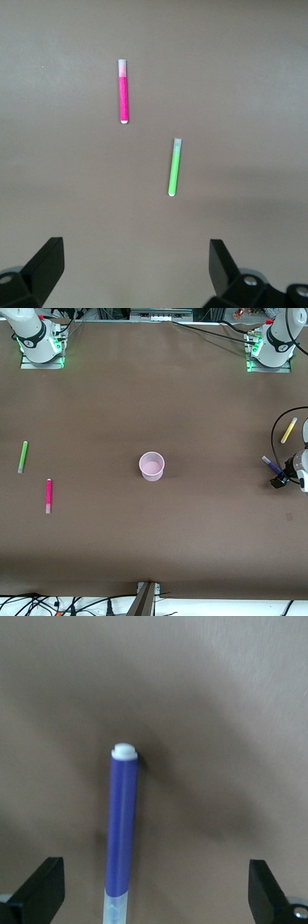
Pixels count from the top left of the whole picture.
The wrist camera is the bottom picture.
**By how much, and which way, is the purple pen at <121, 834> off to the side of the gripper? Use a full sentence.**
The TCP must translate sideways to align with the purple pen at <121, 834>, by 2.3 cm left.

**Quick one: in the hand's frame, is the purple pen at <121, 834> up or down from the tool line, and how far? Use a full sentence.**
The vertical component of the purple pen at <121, 834>'s offset from the gripper axis, in the wrist image, is 0.9 cm up.

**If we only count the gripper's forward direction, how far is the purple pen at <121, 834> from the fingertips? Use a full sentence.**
The axial distance from the jaws to the purple pen at <121, 834> is 2.5 cm.

